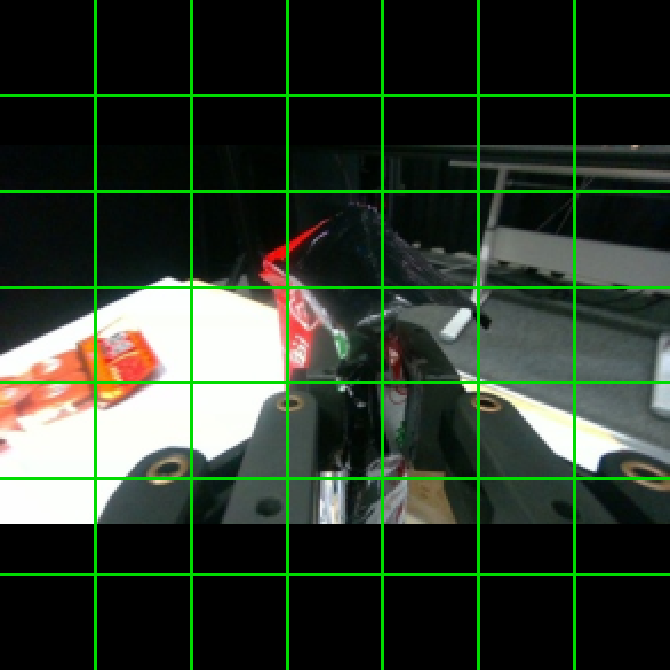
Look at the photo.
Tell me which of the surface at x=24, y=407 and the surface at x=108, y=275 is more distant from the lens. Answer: The surface at x=108, y=275.
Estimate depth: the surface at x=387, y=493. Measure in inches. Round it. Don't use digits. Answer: Three inches.
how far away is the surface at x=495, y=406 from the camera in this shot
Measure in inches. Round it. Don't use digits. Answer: Three inches.
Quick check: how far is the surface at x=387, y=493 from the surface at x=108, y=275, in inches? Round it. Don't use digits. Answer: Fifty-five inches.
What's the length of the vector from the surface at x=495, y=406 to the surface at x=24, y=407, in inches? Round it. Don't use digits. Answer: Twenty-one inches.
